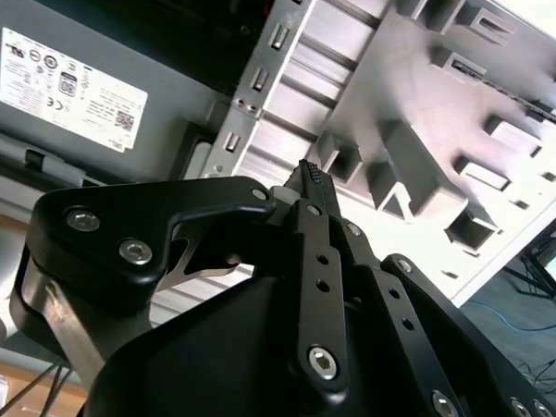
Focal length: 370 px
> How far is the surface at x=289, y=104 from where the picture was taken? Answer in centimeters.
36.0 centimeters from the camera.
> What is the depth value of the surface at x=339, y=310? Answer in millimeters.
About 81 millimeters.
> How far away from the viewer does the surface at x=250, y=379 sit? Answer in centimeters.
It's roughly 6.5 centimeters from the lens.
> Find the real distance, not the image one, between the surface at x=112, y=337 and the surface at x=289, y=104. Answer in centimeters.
31.9 centimeters or so.
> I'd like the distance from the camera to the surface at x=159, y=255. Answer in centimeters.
Close to 7.9 centimeters.
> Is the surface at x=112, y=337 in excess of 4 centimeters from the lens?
Yep
